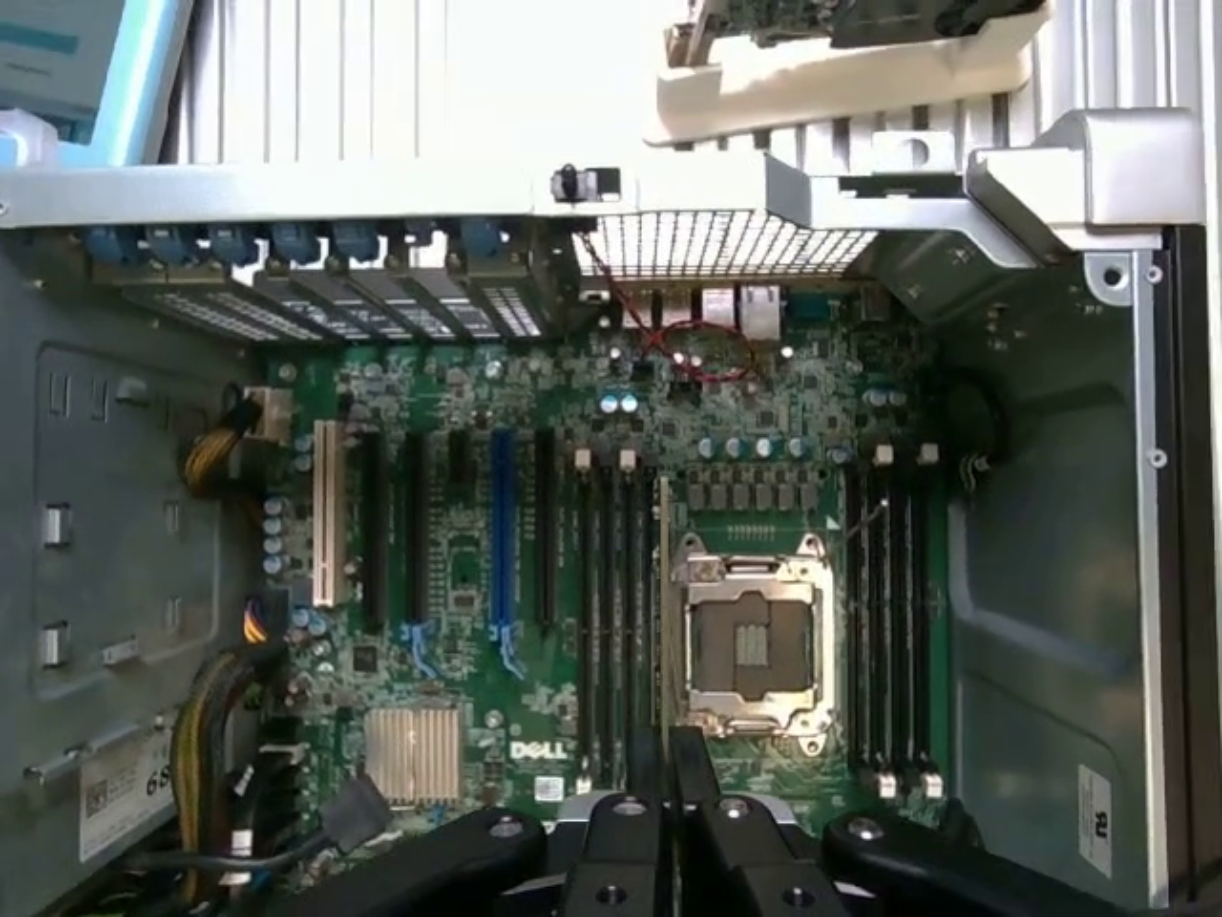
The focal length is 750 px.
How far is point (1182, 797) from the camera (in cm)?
19.7
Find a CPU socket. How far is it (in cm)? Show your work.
Location: (757, 612)
Endpoints: (756, 556), (756, 734)
Size in pixels = 734 - 556 = 178 px
True size: about 8.2 cm
Depth = focal length * true size / size in pixels = 750 * 8.2 / 178 = 34.6 cm
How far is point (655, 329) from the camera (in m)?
0.354
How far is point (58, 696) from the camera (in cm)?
24.0
